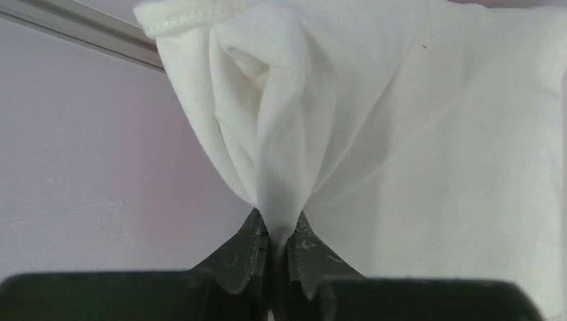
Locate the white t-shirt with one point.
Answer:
(411, 129)

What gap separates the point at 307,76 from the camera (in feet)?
0.450

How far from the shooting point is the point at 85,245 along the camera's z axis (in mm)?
352

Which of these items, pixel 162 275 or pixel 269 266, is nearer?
pixel 162 275

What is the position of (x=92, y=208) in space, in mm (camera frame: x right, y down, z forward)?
(-192, 48, 356)

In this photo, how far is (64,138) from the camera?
0.335 metres

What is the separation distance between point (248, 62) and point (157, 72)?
30.8cm

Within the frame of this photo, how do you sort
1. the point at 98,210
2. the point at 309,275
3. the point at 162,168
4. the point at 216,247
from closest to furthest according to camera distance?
the point at 309,275 → the point at 98,210 → the point at 162,168 → the point at 216,247

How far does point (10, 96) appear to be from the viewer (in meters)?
0.303

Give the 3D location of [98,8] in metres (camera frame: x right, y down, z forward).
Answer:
(-0.172, -0.141, 0.328)

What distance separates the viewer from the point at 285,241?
103 millimetres

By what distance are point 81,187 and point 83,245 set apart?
2.29 inches

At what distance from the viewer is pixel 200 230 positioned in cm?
45.4

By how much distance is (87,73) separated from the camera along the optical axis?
1.145 ft

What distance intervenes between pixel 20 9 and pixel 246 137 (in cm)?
28.7

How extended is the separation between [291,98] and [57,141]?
0.955 feet

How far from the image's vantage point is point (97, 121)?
357mm

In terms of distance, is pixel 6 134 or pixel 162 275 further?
pixel 6 134
